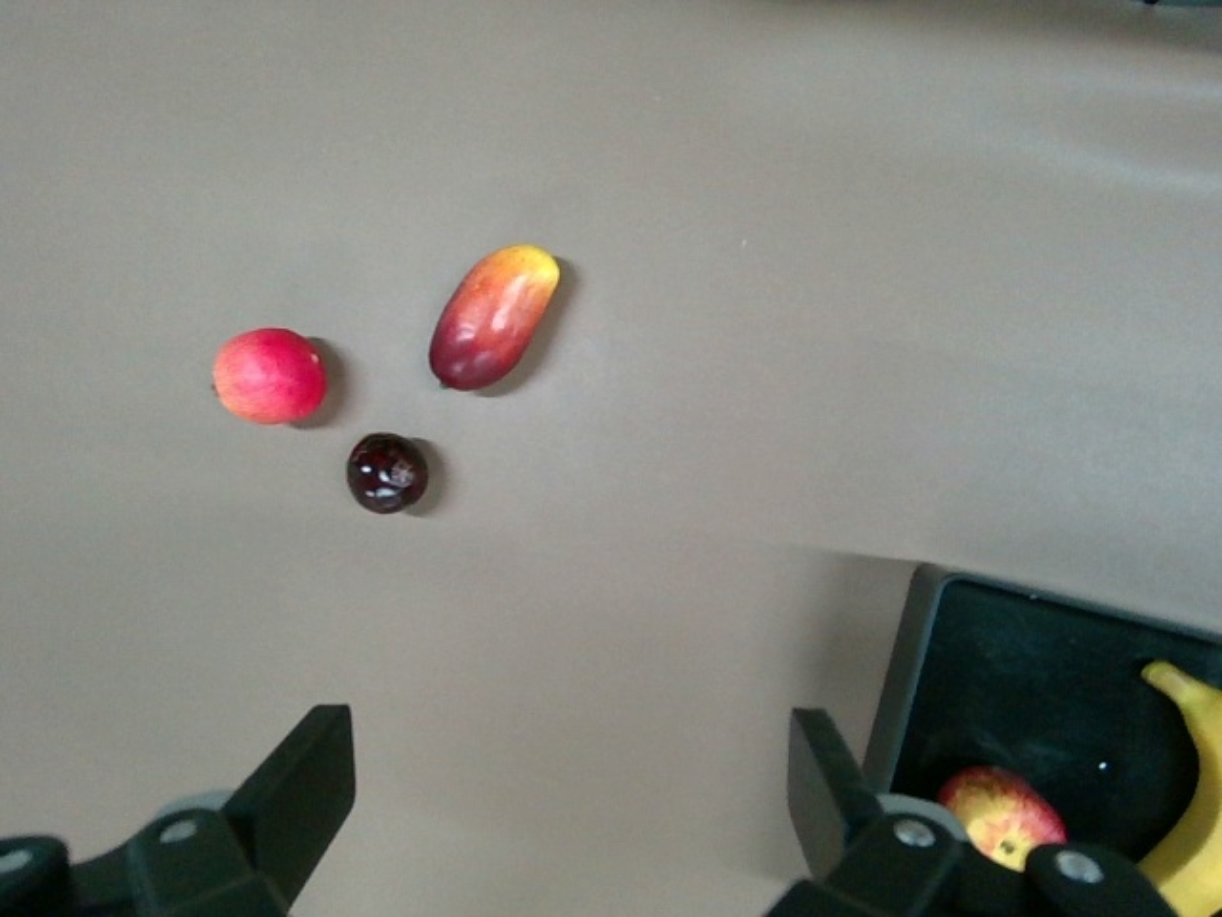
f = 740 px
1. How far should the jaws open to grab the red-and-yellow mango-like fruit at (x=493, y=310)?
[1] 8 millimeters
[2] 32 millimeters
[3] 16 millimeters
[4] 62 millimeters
4
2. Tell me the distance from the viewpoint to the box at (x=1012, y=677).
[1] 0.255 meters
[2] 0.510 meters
2
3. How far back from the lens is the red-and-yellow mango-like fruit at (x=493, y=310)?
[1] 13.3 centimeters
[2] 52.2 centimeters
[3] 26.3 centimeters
2
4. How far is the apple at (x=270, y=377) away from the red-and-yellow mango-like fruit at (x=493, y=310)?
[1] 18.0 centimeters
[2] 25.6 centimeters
1
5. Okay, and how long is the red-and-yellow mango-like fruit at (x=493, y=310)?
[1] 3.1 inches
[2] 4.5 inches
2
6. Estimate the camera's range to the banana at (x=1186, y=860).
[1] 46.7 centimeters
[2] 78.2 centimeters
1
